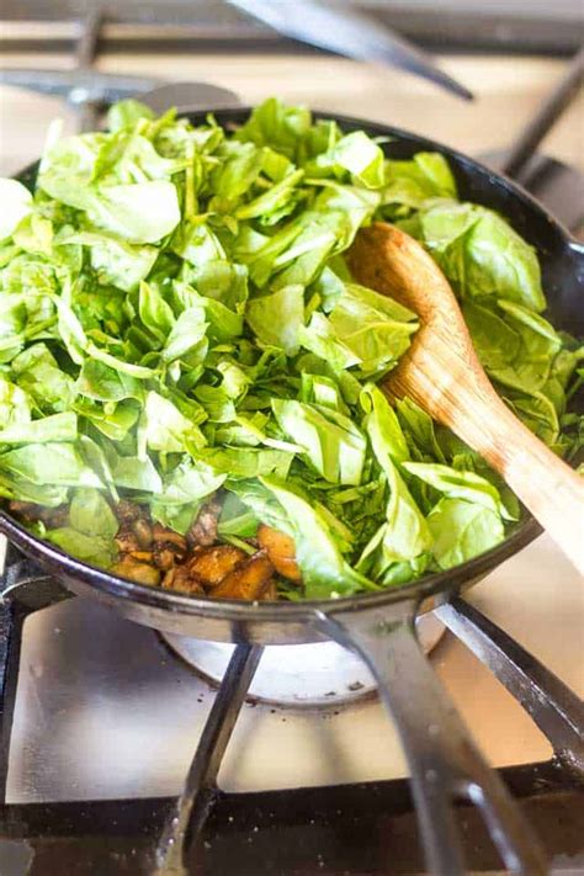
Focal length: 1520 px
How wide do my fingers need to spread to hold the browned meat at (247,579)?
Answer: 1.8 cm.
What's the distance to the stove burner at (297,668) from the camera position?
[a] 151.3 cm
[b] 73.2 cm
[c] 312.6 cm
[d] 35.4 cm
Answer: [b] 73.2 cm
